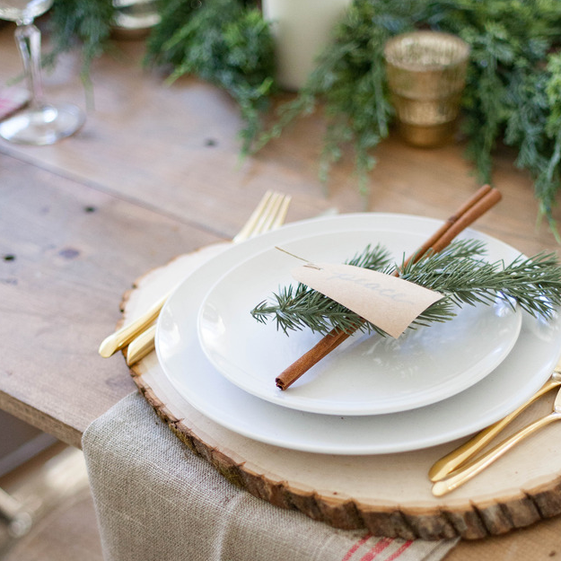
Let me know whether the stacked white plate seen at (363, 364) is farther from the camera than 70 centimeters. Return JSON.
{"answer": true}
distance camera the cinnamon stick seen at (425, 250)
Measure in cm. Return JSON.
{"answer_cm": 103.4}
What distance is there between the stacked white plate seen at (363, 364) and the white dinner plate seen at (345, 429), in cm? Return JSON.
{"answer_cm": 5.4}
Tell me how far into the scene the pine sprig seen at (446, 281) sits, measured from the camera. Measure in cm. Return JSON.
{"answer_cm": 96.2}
Let me check the distance from the surface at (149, 452) to the round wood slice charger seen at (405, 478). Measure in cm. Return JSON.
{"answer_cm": 18.1}
Camera-to-white dinner plate seen at (345, 429) range, in cm? Return JSON.
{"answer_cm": 92.7}
how far is the cinnamon stick seen at (425, 250) from the pine sprig seen at (446, 281) in real life
Measure in cm. Return JSON.
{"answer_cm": 7.9}
how about the round wood slice charger seen at (405, 478), is it farther than 200 centimeters from the camera
Return JSON.
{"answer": false}
